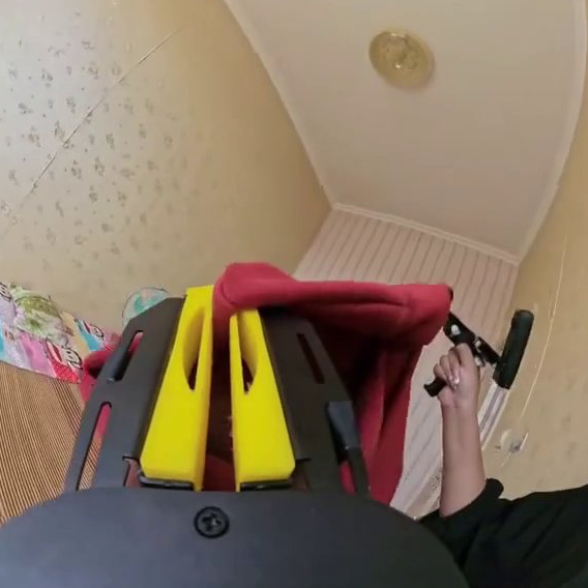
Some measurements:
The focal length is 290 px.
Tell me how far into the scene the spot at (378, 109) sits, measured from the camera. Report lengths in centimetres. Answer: 205.7 cm
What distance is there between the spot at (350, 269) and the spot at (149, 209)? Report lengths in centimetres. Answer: 217.9 cm
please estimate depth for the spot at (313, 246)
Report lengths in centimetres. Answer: 344.5 cm
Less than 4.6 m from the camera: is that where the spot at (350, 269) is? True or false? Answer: true
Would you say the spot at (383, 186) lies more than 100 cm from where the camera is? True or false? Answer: true
